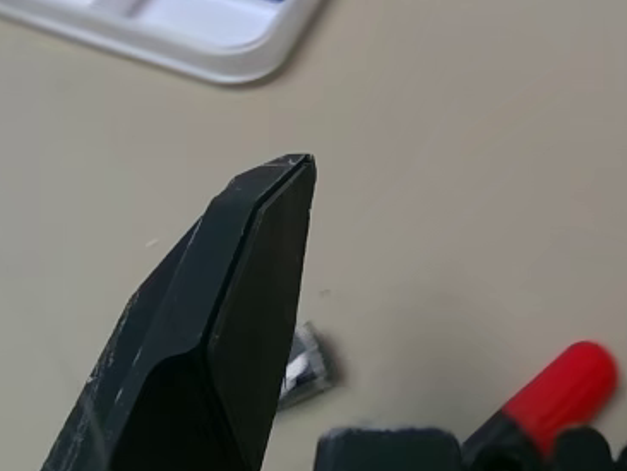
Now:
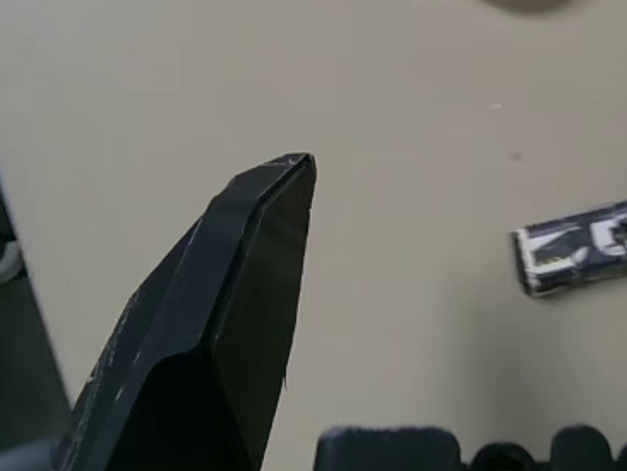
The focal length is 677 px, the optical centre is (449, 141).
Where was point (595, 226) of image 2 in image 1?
hidden
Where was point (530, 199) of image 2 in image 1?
hidden
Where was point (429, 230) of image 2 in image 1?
[65, 376]
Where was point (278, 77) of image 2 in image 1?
out of view
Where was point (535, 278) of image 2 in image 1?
hidden
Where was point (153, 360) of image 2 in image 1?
on the gripper
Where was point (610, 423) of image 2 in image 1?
out of view
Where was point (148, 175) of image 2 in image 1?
out of view
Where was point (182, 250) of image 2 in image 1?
on the gripper
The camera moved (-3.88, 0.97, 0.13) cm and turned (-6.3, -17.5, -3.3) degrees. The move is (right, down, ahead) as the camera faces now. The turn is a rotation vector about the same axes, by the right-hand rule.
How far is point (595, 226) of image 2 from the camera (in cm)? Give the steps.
In image 1: hidden, so can't triangulate
Depth ≈ 17.5 cm
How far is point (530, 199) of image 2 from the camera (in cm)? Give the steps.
In image 1: hidden, so can't triangulate
Depth ≈ 20.0 cm
